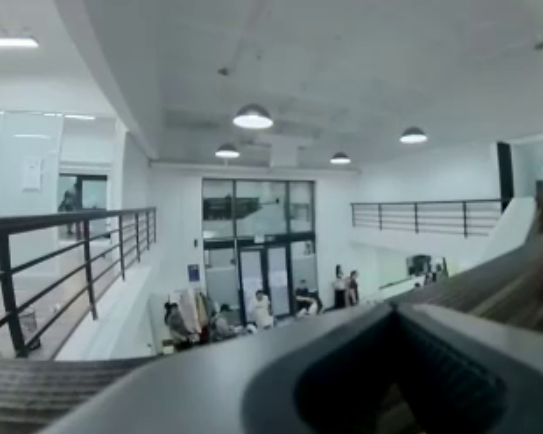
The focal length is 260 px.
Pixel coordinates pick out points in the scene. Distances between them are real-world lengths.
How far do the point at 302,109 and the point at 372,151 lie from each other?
233.7cm

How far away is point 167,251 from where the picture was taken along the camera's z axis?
6.936 metres

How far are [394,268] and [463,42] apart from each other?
788.6cm

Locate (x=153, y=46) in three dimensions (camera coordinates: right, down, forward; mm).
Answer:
(-1780, -2167, 3311)

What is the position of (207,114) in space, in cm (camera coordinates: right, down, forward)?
(-157.7, -228.8, 616.4)

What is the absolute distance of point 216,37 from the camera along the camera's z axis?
3554mm

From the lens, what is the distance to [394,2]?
2.372m

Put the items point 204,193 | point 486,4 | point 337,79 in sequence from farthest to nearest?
1. point 204,193
2. point 337,79
3. point 486,4

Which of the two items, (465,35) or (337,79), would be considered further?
(337,79)

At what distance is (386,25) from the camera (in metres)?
2.831

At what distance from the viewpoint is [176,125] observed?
6720mm

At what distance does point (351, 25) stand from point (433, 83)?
2.368m

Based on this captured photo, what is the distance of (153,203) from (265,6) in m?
5.241

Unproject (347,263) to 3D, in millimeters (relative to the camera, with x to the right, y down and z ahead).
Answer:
(2334, 1538, 8276)

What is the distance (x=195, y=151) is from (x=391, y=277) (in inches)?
294.76

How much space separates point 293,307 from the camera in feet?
27.283

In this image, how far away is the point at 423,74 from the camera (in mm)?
3840

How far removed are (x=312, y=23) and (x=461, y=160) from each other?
13.494 ft

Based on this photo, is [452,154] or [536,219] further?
[452,154]

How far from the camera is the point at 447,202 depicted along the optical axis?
4.835 m

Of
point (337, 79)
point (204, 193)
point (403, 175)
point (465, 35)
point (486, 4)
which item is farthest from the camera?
point (204, 193)

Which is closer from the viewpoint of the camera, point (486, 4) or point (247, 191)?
point (486, 4)

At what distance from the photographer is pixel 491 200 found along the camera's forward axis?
3840mm
